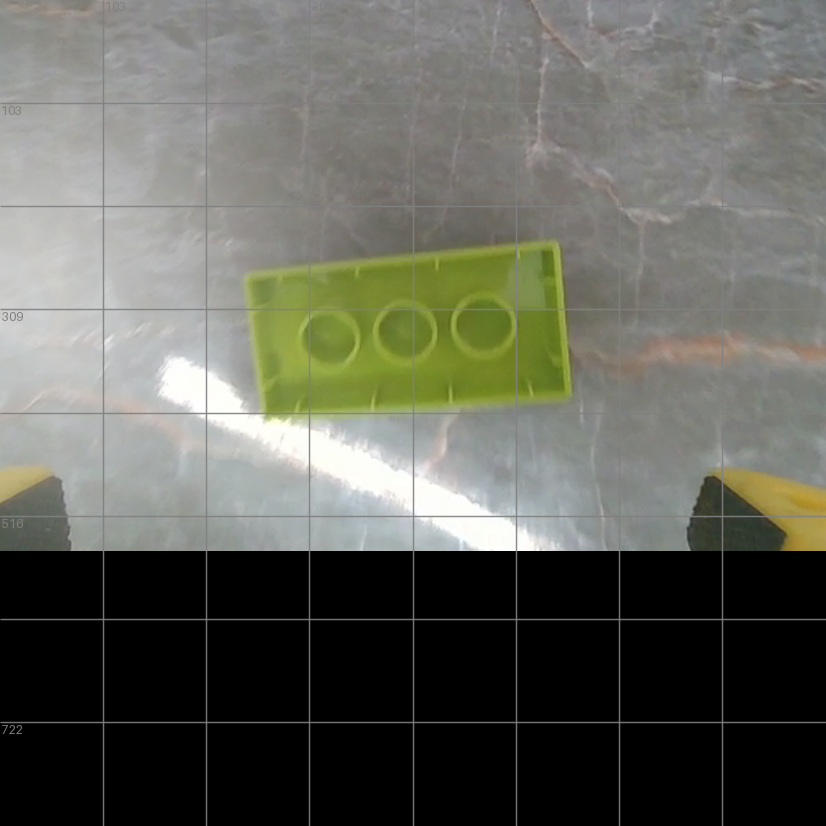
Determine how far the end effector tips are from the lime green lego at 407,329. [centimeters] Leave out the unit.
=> 4.5
